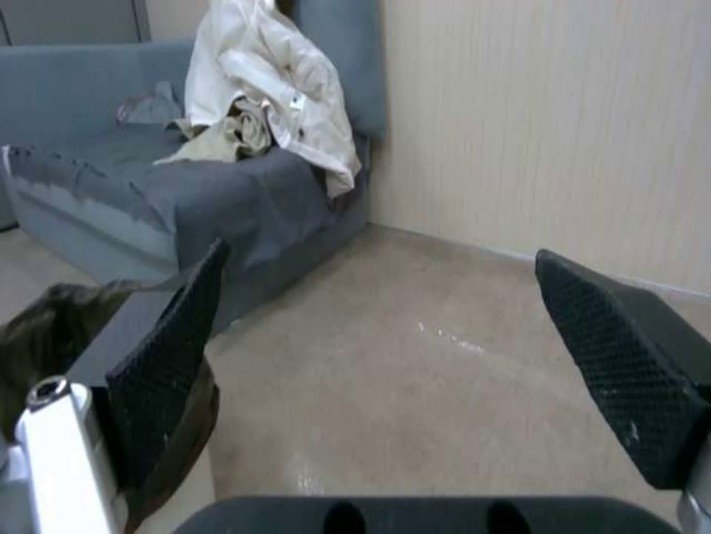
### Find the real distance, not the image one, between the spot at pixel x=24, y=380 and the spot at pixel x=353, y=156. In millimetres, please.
Somewhere around 781 mm.

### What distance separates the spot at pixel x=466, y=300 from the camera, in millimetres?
921 mm or so.

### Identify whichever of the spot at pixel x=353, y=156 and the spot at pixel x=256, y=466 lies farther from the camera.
Looks like the spot at pixel x=353, y=156.

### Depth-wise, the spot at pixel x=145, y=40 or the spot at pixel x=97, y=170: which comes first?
The spot at pixel x=97, y=170 is closer to the camera.

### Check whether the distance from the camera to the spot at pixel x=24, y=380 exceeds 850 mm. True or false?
False.

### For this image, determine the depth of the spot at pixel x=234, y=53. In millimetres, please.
It's 1044 mm away.

